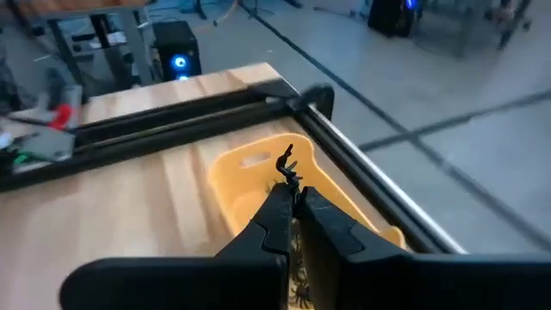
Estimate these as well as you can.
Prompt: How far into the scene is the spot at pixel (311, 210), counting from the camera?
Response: 0.083 meters, roughly.

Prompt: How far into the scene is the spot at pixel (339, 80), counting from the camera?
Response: 2.324 meters, roughly.

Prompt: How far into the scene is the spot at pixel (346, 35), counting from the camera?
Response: 3.135 meters, roughly.

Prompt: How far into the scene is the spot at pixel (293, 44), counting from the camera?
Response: 2.955 meters, roughly.

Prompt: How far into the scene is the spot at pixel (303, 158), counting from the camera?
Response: 0.280 meters, roughly.

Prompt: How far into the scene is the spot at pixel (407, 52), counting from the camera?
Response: 2.769 meters, roughly.

